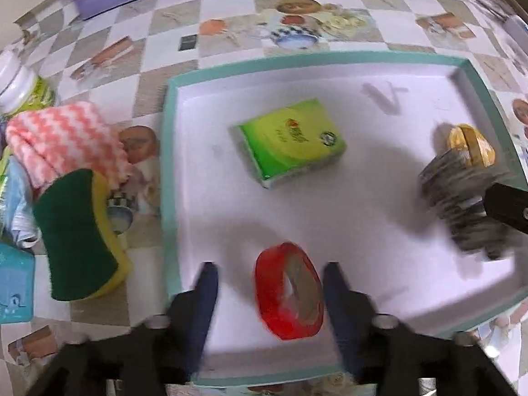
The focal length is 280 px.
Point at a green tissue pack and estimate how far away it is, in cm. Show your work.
Pixel: (291, 142)
Edges: (250, 155), (333, 122)
Size in the image = sqrt((333 - 250)^2 + (155 - 122)^2) = 89 px
Actual size ≈ 6.4 cm
Distance = focal length * actual size / size in the image = 280 * 6.4 / 89 = 20.1 cm
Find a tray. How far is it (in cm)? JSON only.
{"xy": [172, 176], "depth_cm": 19.2}
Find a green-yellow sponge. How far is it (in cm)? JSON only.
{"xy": [81, 236], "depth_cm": 17.5}
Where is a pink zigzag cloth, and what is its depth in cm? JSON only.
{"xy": [65, 142], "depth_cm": 18.6}
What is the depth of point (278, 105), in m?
0.228
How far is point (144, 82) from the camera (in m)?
0.252
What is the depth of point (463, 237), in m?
0.153
